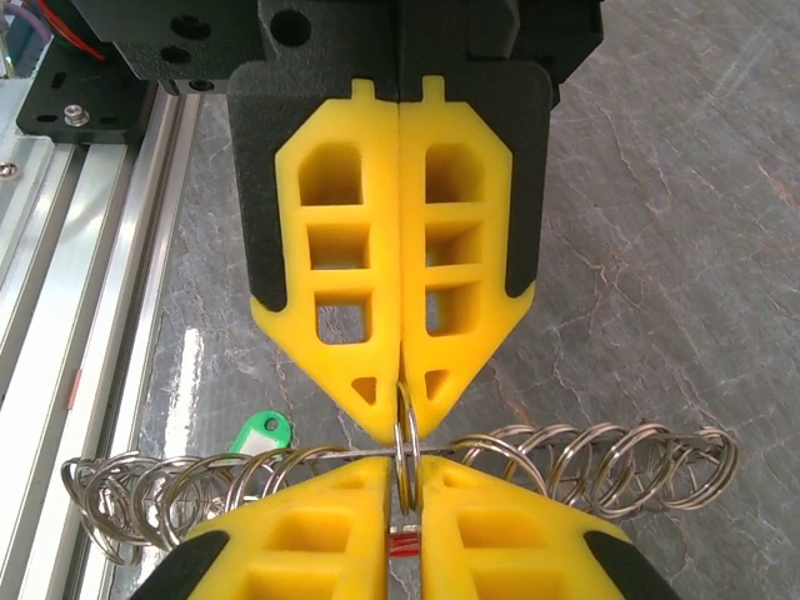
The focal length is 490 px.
the green tag left/right from fingers ... left by 6.3 cm
the green tag depth ... 22.0 cm
